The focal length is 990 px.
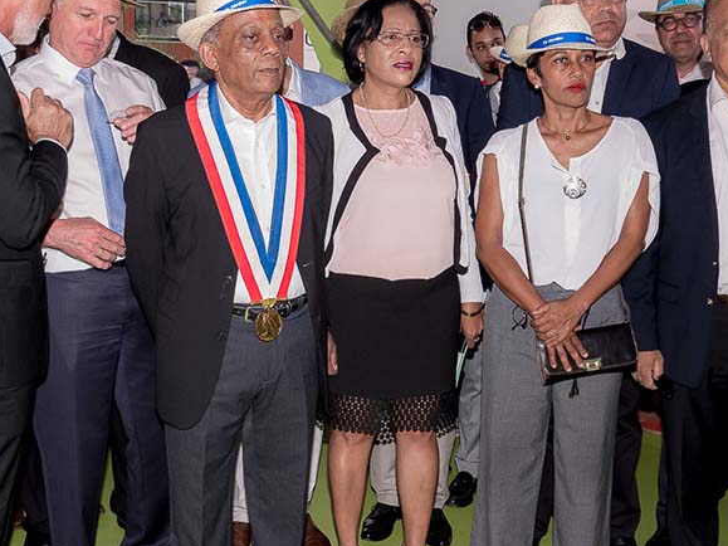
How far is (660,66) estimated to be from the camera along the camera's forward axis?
3815 millimetres

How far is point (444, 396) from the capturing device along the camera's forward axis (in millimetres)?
3152

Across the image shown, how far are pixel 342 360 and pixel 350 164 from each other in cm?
61

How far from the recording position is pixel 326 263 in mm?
3003

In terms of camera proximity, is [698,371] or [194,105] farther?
[698,371]

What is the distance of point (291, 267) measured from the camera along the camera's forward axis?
2632 mm

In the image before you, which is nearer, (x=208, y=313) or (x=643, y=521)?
(x=208, y=313)

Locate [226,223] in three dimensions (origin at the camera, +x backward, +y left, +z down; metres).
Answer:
(-2.53, 0.36, -0.13)

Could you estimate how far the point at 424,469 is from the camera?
10.4 ft

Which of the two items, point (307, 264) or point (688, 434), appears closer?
point (307, 264)

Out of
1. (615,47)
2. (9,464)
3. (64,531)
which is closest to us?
(9,464)

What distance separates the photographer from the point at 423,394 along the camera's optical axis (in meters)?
3.09

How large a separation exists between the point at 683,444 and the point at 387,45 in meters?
1.57

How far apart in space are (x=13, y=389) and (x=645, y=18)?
383 cm

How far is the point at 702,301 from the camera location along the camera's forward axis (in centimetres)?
306

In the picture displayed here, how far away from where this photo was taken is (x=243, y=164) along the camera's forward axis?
2.61 meters

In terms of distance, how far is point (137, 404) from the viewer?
3.19m

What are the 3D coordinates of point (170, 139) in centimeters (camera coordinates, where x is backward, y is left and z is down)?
(-255, 51, -35)

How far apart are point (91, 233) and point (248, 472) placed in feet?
2.64

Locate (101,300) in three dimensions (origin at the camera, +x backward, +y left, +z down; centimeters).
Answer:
(-295, 80, 8)

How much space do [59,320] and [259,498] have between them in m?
0.81

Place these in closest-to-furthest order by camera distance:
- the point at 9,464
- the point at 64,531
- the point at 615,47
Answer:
the point at 9,464
the point at 64,531
the point at 615,47

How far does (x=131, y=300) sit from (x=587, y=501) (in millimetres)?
1531
